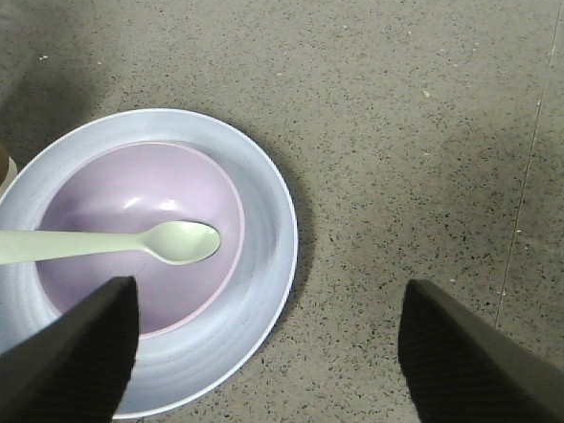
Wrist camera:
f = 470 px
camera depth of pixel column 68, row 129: 41.1 cm
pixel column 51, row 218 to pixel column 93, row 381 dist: 25.1 cm
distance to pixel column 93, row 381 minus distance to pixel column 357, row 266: -26.0 cm
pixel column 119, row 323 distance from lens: 10.3 cm
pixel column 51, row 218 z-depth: 31.1 cm
